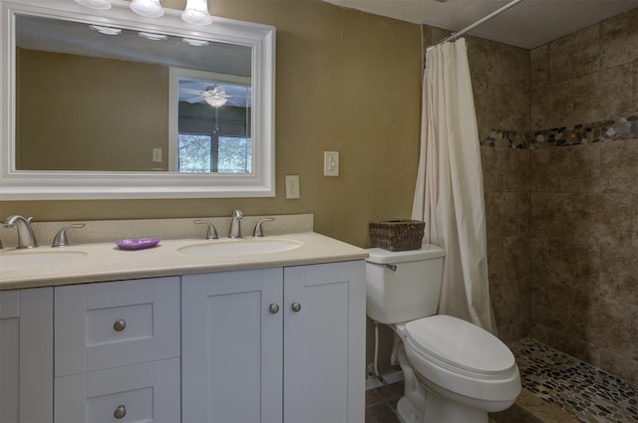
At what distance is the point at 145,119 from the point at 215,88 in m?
0.35

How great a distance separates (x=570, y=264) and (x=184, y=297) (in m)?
2.31

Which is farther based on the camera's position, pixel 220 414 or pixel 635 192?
pixel 635 192

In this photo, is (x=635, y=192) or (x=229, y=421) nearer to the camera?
(x=229, y=421)

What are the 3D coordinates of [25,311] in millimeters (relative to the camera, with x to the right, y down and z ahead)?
(-764, 260, 870)

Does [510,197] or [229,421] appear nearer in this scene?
[229,421]

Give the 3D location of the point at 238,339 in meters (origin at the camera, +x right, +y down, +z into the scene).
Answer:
(-0.26, 0.42, 1.08)

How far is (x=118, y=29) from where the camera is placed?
1.41 m

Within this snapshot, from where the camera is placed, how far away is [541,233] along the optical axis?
2.29 metres

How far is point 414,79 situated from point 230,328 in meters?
1.67

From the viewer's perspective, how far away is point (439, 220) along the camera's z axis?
1.83m

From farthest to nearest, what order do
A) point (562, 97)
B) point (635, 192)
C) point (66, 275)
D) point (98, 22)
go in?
point (562, 97)
point (635, 192)
point (98, 22)
point (66, 275)

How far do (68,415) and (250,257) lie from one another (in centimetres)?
65

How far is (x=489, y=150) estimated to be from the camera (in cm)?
218

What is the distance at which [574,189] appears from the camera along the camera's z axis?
2.11 metres

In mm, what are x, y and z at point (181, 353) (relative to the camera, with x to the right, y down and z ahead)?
(-416, 433, 1014)

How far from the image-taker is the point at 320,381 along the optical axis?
1.20 m

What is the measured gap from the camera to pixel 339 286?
1210 mm

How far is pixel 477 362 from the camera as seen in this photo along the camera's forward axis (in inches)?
48.1

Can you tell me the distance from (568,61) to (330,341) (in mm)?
2286

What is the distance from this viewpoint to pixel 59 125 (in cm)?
135

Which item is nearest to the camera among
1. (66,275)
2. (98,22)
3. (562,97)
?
(66,275)

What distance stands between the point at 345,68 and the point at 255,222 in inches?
37.0
